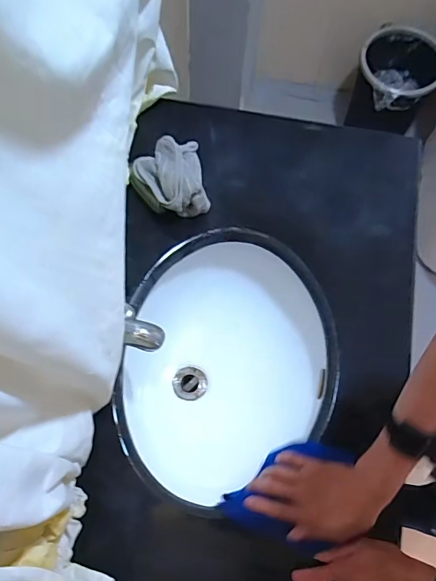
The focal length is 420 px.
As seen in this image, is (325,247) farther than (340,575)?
Yes

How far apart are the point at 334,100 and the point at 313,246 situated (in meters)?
1.61

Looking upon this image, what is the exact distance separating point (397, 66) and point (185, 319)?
1.49m

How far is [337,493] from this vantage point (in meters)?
0.46

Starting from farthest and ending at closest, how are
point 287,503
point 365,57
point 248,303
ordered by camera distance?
1. point 365,57
2. point 248,303
3. point 287,503

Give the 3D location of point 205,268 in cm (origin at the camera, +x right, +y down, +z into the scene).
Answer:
(-2.2, -1.8, 73.8)

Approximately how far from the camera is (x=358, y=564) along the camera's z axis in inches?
17.15

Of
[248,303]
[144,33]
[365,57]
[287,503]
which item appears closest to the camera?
[287,503]

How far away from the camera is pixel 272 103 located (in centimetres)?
210.3

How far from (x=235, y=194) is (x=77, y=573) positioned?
1.952 ft

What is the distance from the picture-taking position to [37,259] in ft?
1.10

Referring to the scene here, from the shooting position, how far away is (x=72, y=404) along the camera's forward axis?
18.73 inches

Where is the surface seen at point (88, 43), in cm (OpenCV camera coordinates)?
(-8.4, -14.6, 33.0)

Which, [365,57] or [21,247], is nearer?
[21,247]

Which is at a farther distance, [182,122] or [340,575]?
[182,122]

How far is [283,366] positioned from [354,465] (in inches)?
13.08

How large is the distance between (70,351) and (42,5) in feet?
0.73

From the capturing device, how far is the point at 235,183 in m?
0.75

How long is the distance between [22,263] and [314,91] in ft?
6.47

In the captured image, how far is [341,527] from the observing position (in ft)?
1.44

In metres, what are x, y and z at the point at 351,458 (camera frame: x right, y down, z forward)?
(0.175, 0.224, 0.509)

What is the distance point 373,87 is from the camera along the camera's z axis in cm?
163.4

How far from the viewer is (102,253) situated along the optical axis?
1.374 feet
